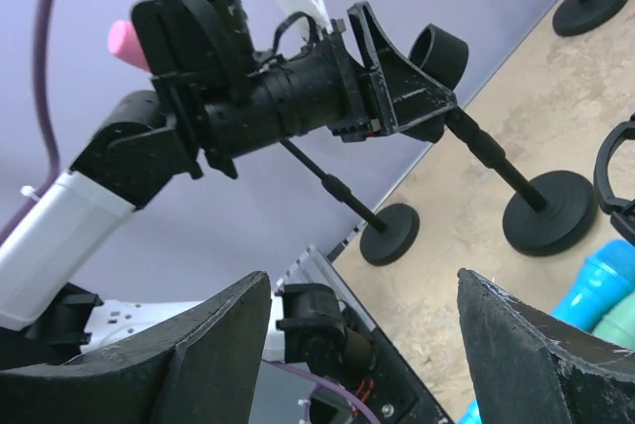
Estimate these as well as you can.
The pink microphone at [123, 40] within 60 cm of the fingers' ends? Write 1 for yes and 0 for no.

1

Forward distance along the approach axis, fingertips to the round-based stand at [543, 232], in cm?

23.5 cm

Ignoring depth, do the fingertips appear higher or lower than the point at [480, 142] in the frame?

lower

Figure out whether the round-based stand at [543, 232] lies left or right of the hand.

right

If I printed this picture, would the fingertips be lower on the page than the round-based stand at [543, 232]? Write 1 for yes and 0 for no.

1

